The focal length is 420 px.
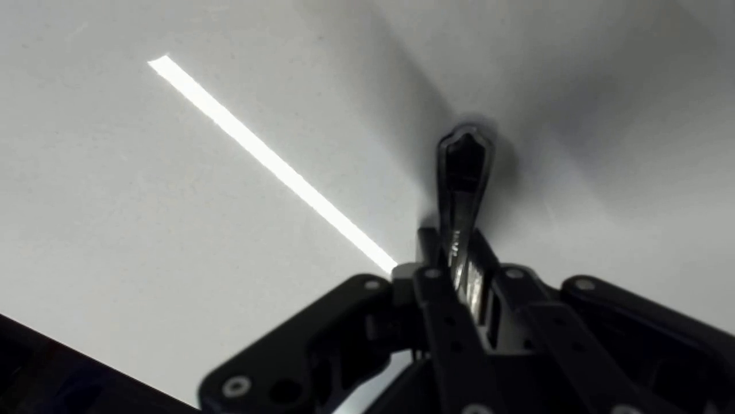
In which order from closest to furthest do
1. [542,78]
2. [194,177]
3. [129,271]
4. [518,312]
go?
[518,312]
[542,78]
[194,177]
[129,271]

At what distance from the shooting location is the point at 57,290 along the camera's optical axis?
0.202 metres

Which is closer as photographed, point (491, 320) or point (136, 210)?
point (491, 320)

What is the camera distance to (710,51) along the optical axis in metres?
0.125

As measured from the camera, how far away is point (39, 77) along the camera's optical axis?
13.6 centimetres

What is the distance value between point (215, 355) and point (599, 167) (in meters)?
0.209

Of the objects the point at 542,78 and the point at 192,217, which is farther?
the point at 192,217

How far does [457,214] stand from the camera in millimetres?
154

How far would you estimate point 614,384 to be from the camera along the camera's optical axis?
75mm

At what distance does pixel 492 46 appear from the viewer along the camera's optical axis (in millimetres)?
126

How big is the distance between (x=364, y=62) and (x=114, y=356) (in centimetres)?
21.8

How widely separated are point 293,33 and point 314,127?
0.031 m

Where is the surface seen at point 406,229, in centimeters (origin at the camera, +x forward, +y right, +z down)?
(17.2, 1.5, 0.8)

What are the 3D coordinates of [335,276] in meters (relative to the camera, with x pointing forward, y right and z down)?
(0.191, -0.016, 0.031)

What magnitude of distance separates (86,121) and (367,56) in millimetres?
100

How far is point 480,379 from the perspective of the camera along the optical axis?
77mm

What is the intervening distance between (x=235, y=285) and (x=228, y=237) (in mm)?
30

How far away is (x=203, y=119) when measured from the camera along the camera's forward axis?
0.144 metres

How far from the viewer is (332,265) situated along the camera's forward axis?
0.611 feet

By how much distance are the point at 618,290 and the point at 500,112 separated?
65 millimetres

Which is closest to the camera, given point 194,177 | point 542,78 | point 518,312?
point 518,312

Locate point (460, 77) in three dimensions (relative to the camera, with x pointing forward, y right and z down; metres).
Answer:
(0.133, 0.029, -0.041)
